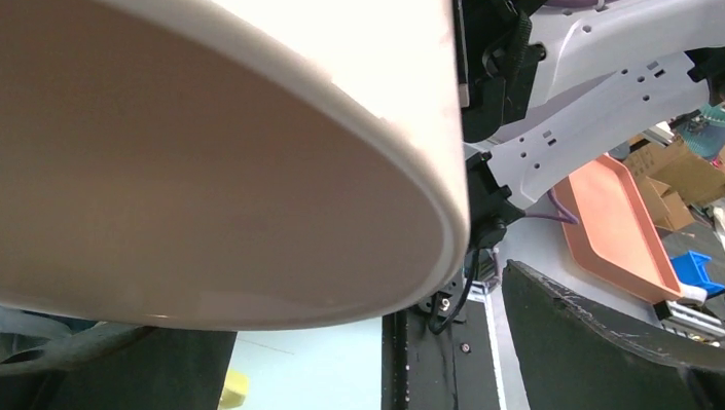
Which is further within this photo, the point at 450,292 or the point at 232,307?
the point at 450,292

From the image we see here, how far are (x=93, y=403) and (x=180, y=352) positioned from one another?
1.20 inches

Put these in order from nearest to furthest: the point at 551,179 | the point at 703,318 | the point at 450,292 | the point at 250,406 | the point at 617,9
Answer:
the point at 617,9
the point at 250,406
the point at 551,179
the point at 450,292
the point at 703,318

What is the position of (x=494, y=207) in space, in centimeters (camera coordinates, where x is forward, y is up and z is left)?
(45.5, -0.2, -13.7)

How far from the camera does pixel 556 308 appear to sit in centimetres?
10.2

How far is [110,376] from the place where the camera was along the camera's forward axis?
2.98 inches

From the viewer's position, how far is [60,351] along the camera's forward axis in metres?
0.076

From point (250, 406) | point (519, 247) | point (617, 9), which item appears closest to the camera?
point (617, 9)

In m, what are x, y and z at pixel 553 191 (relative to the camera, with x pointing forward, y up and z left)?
(0.762, 0.023, -0.335)

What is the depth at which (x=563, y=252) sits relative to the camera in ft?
2.334

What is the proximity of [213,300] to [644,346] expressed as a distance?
0.279 feet

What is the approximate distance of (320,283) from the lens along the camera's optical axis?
88 mm

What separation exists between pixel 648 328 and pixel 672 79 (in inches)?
14.90

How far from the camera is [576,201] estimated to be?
741 mm

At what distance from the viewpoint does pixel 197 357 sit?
111 millimetres

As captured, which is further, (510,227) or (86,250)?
(510,227)

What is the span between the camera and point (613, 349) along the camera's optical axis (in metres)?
0.077

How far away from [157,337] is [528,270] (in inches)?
3.83

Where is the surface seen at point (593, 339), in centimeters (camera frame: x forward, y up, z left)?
(8.4, -2.7, -4.6)

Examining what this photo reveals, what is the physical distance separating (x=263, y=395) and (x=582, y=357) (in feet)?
1.133

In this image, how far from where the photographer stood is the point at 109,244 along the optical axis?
9.1 cm

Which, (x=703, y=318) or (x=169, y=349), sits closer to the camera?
(x=169, y=349)

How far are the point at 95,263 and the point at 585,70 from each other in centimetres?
32.9
